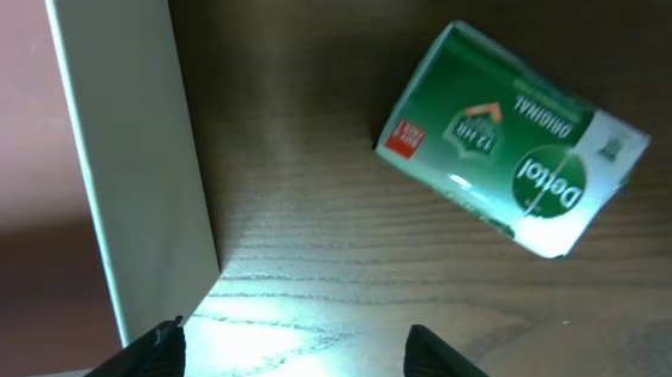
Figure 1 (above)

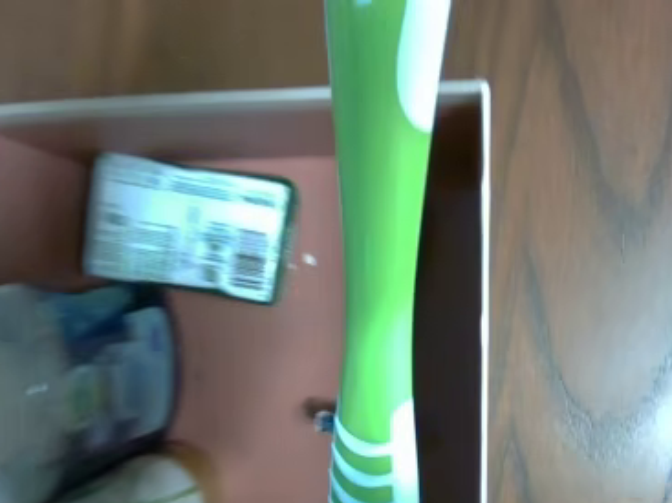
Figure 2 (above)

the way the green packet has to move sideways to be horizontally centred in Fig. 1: left.
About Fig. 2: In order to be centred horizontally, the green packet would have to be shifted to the right.
